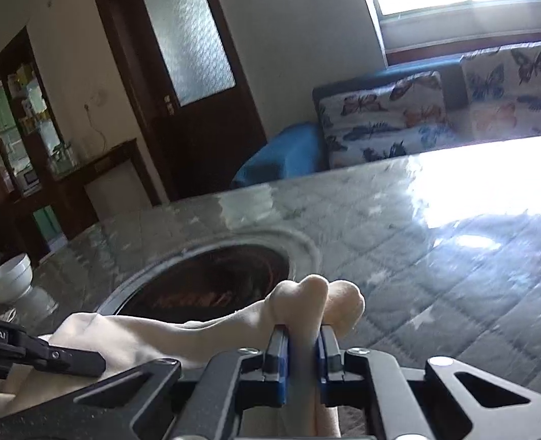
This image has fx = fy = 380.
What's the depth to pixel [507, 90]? 1.412 m
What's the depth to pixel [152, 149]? 2.525 m
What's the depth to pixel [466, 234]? 0.333 m
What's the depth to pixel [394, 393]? 0.069 m
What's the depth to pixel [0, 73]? 2.688 m
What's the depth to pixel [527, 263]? 0.260 m
